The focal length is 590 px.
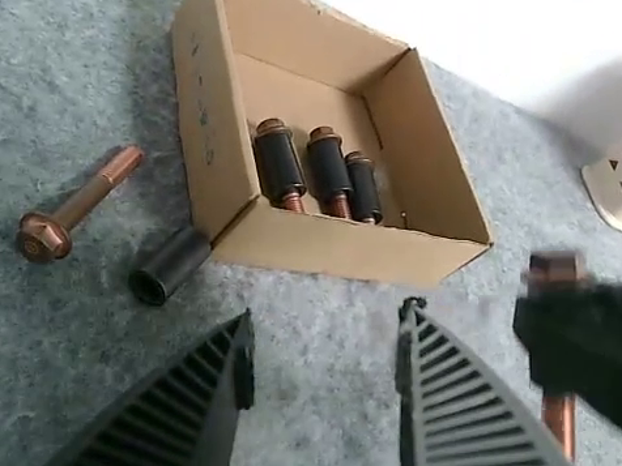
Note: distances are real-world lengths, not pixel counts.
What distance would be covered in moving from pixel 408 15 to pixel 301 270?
28.7 cm

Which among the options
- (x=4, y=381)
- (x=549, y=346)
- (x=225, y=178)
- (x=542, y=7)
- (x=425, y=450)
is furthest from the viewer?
(x=542, y=7)

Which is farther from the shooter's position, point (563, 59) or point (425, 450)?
point (563, 59)

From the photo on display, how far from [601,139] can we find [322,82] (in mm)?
391

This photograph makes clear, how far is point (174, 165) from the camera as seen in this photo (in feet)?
0.93

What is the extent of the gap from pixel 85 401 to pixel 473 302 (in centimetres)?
24.4

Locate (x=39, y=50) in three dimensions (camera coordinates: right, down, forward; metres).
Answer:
(-0.126, -0.085, 0.273)

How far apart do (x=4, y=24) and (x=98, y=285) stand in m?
0.14

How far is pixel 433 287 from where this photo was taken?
35.0cm

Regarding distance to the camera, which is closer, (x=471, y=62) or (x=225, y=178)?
(x=225, y=178)

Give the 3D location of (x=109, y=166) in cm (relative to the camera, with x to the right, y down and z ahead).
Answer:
(-8.7, -2.9, 25.2)

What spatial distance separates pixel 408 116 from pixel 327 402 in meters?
0.20

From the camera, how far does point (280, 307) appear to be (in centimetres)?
27.5

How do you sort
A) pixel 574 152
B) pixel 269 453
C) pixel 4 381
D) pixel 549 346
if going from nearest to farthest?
pixel 549 346
pixel 4 381
pixel 269 453
pixel 574 152

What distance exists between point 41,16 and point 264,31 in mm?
123

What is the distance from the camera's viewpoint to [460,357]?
4.41 inches

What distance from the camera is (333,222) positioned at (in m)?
0.26

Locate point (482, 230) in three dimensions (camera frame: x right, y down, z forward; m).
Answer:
(0.091, -0.001, 0.317)

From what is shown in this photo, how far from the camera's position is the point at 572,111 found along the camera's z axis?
1.981 ft

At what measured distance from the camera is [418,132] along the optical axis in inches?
14.53

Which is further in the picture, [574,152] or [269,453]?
[574,152]

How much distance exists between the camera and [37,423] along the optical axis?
18.8 cm

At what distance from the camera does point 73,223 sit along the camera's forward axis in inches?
8.91
